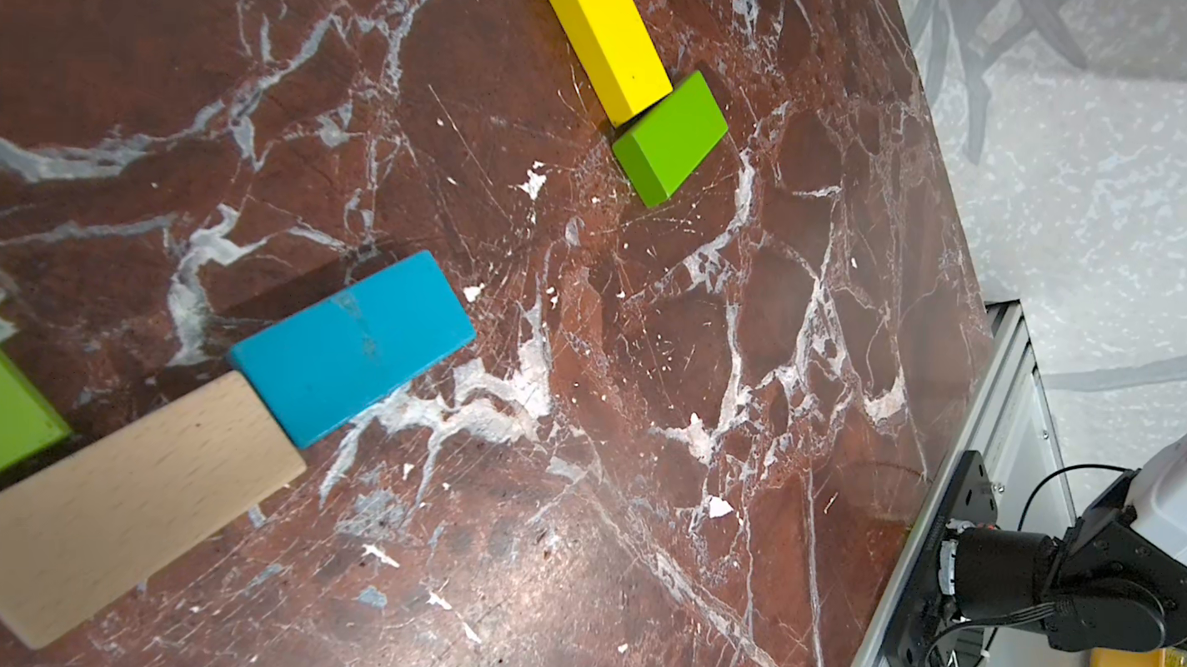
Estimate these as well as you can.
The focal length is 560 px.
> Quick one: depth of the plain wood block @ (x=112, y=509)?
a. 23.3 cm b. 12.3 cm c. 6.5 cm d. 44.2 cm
b
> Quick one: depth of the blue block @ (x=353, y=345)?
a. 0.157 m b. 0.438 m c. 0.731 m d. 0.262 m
a
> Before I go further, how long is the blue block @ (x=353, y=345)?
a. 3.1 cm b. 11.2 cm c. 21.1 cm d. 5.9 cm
d
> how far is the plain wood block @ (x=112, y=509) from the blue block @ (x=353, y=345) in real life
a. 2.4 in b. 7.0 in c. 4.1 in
a
